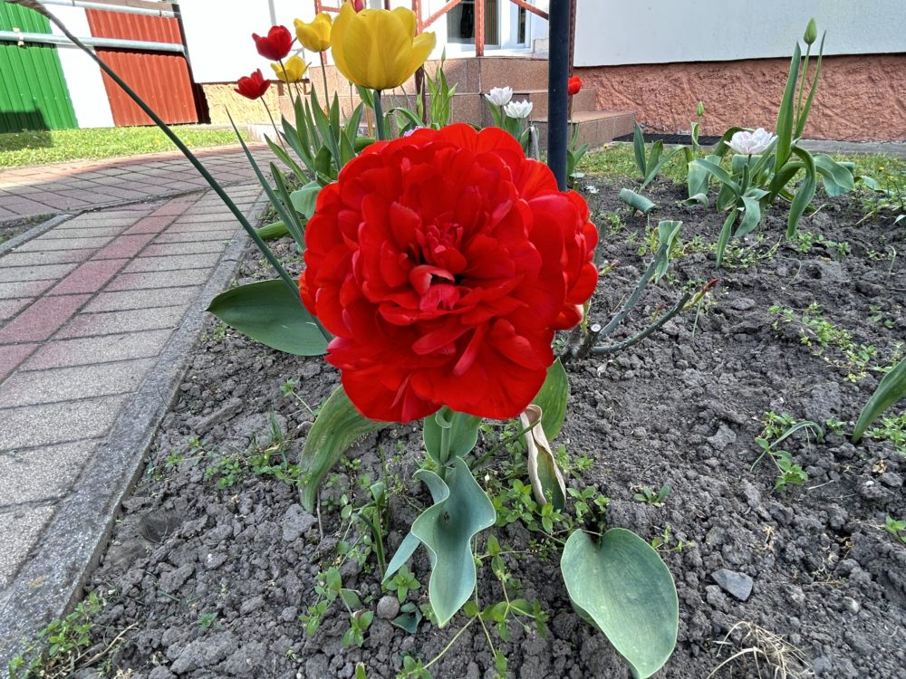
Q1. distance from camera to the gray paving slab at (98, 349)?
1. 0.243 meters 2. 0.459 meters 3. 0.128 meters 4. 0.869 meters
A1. 4

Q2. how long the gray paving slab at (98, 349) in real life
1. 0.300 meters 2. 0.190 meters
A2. 2

